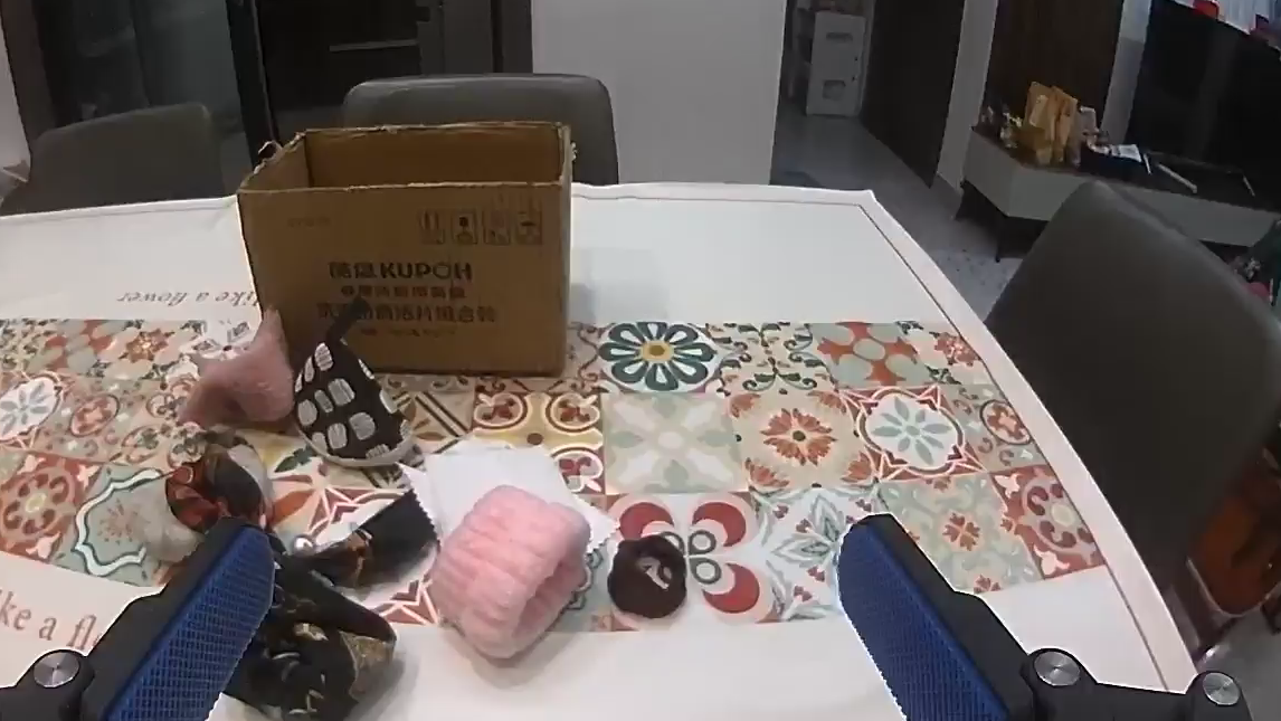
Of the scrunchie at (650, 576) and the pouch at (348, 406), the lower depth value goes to the scrunchie.
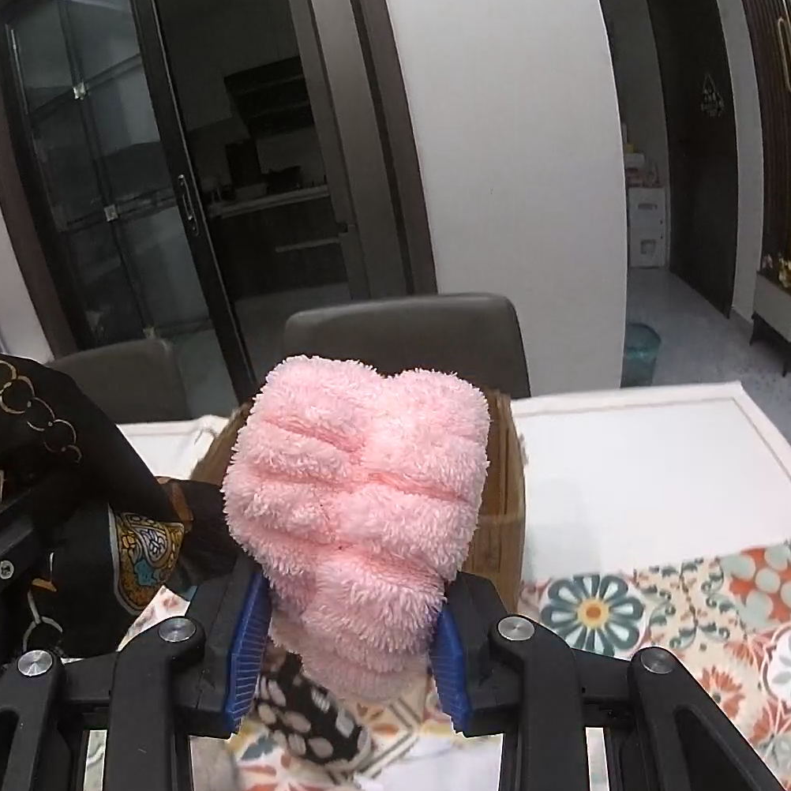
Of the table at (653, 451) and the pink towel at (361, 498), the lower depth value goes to the pink towel.
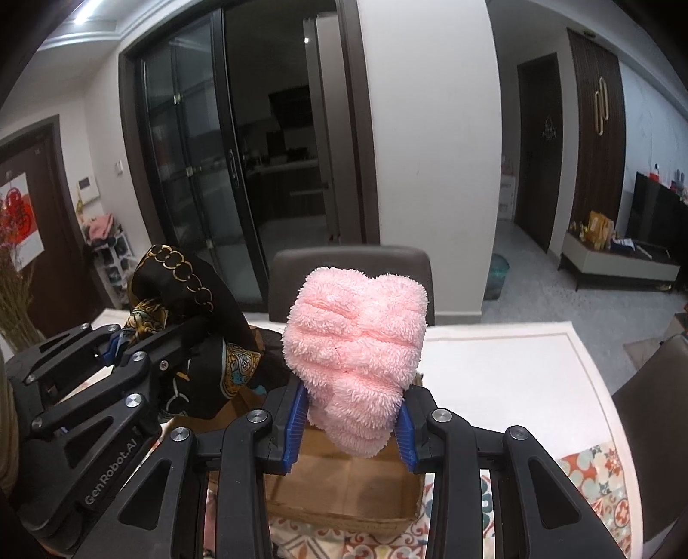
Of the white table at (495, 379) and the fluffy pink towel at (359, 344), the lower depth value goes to the fluffy pink towel.
